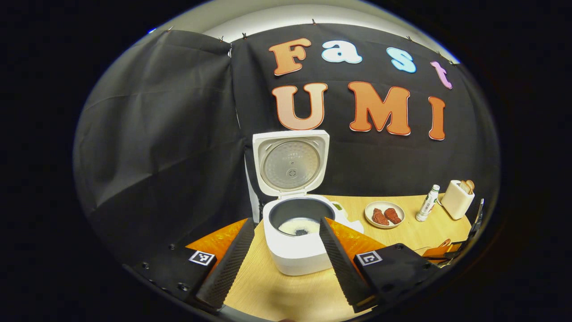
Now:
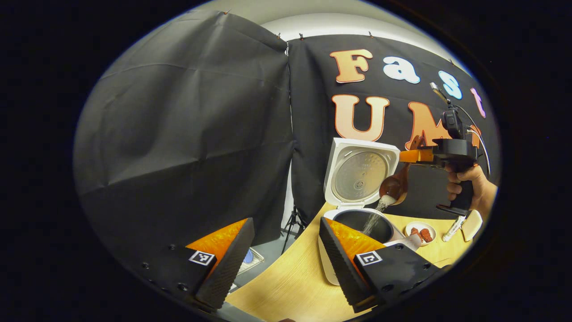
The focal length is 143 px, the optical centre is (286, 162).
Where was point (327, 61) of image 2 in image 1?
[266, 56]
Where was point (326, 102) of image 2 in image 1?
[268, 96]
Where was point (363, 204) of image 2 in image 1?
[304, 191]
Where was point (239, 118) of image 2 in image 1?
[182, 129]
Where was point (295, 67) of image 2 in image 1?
[237, 67]
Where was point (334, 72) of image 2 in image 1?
[273, 65]
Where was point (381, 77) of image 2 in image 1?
[319, 63]
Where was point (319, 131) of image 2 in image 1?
[265, 125]
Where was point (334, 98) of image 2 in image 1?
[274, 91]
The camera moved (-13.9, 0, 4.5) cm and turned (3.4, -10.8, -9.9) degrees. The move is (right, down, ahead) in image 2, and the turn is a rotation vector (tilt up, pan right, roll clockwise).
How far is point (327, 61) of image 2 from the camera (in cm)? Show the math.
Same point in image 1: (266, 56)
Lens distortion: too large to triangulate
Depth ≈ 69.2 cm
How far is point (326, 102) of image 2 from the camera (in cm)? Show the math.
Same point in image 1: (268, 96)
Lens distortion: too large to triangulate
Depth ≈ 80.1 cm
